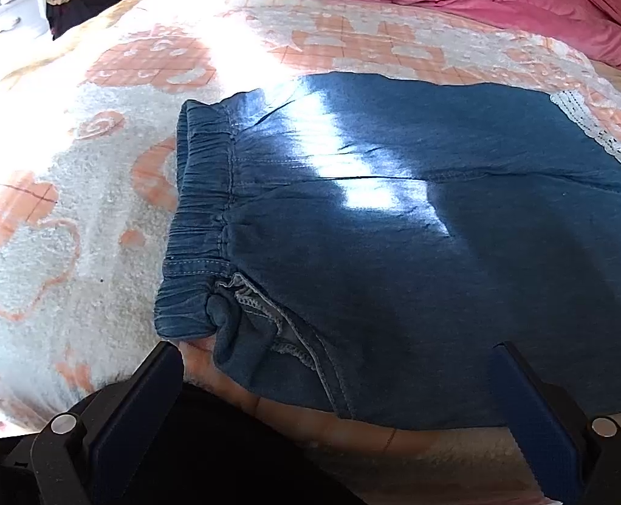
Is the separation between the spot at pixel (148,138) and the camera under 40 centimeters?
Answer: Yes
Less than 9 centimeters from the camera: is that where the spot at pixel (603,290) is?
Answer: No
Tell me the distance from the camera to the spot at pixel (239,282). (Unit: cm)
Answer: Around 19.8 centimeters
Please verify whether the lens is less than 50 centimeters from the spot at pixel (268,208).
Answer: Yes
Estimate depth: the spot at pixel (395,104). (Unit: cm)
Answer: Around 33.5 centimeters
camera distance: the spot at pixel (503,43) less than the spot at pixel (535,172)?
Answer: No
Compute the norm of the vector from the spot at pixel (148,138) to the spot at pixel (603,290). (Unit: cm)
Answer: Around 37.8 centimeters
